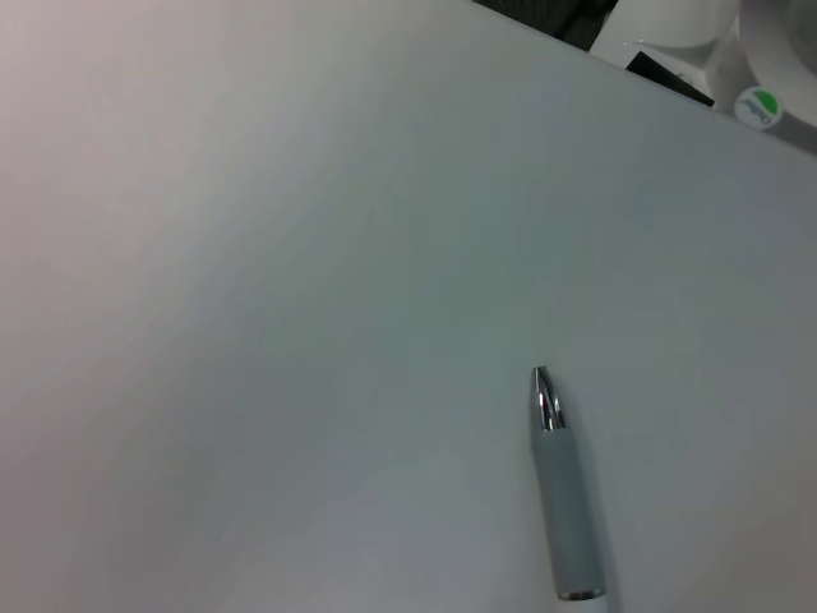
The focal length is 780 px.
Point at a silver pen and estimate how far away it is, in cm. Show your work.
Location: (562, 491)
Endpoints: (540, 495), (585, 488)
Size in pixels = √((585 − 540)² + (495 − 488)²) = 46 px
Physical size ≈ 1.1 cm
Depth = focal length × physical size ÷ size in pixels = 780 × 1.1 ÷ 46 = 18.7 cm
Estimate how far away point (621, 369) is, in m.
0.202
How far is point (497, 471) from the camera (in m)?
0.205
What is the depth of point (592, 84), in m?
0.213
